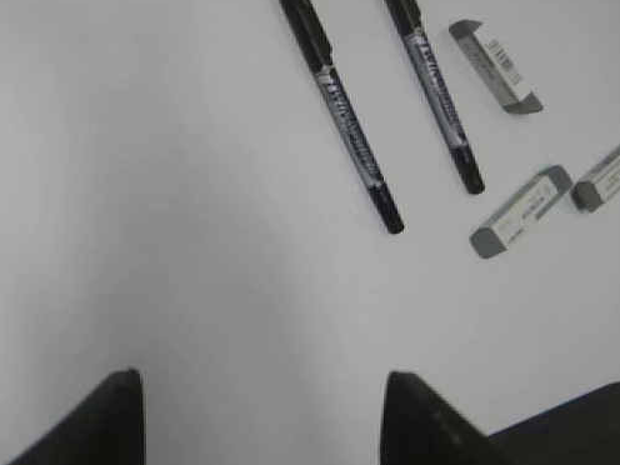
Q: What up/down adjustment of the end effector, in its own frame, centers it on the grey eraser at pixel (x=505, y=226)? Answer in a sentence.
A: In the gripper's own frame, the vertical correction needed to align with the grey eraser at pixel (x=505, y=226) is 30 mm down.
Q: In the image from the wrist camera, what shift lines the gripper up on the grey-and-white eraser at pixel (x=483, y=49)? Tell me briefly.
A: 116 mm right and 59 mm up, roughly.
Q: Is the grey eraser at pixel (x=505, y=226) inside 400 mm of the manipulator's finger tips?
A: yep
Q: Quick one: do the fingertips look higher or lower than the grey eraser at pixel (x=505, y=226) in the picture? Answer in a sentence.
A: The fingertips are lower in the picture.
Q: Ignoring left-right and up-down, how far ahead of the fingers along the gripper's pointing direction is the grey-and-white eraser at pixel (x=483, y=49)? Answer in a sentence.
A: The grey-and-white eraser at pixel (x=483, y=49) is 237 mm ahead.
